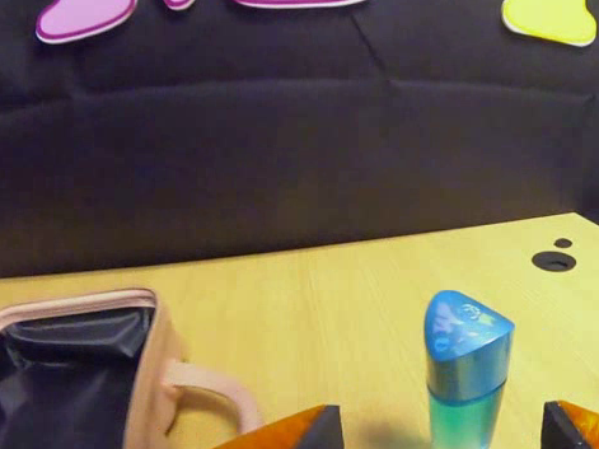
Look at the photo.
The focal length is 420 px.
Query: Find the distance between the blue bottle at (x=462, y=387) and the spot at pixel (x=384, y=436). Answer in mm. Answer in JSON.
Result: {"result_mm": 154}
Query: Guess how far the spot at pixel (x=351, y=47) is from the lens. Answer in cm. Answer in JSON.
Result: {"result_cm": 39.2}
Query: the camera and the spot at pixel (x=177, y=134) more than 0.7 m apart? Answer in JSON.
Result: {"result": false}
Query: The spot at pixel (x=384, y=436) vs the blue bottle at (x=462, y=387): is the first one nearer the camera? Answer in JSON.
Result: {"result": false}
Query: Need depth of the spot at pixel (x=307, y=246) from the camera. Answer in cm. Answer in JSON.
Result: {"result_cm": 53.8}
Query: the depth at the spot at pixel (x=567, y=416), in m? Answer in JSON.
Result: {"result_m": 0.099}
